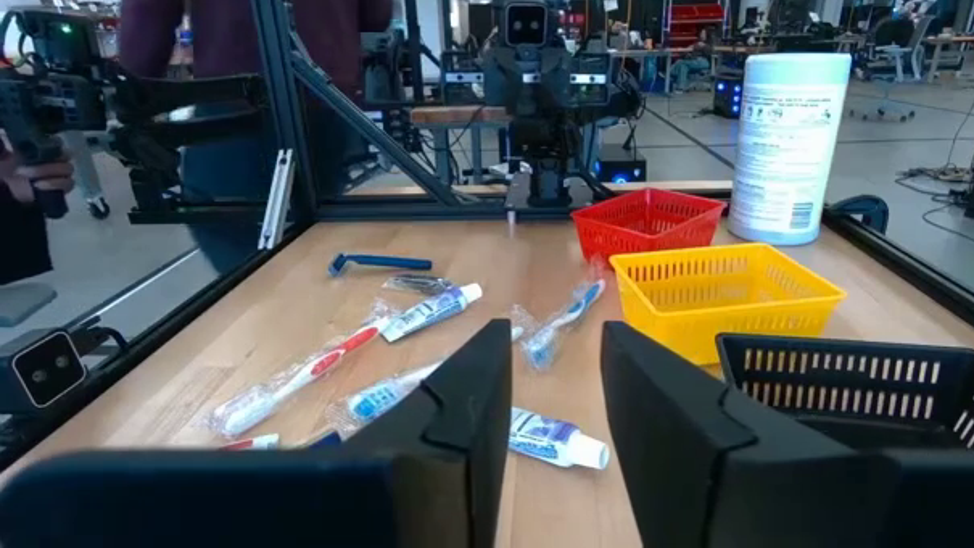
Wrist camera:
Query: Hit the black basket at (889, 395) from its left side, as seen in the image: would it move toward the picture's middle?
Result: no
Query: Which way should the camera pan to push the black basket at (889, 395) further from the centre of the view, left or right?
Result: left
